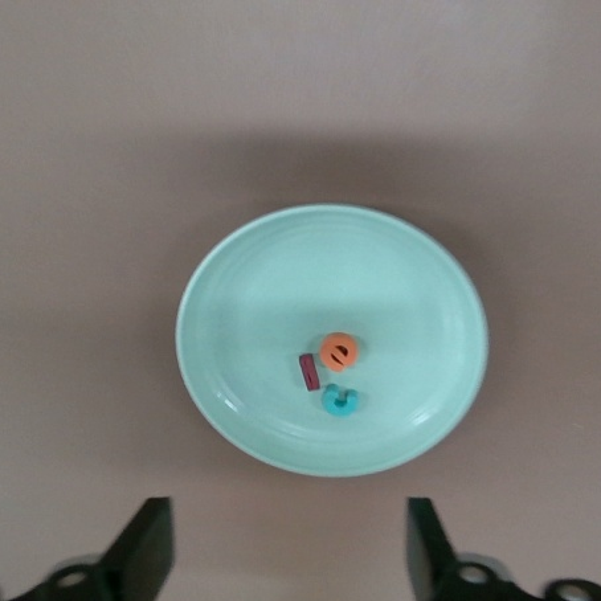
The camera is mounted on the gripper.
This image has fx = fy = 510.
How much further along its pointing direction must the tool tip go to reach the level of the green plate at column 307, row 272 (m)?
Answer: about 0.169 meters
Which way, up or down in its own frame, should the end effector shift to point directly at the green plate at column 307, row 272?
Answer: up
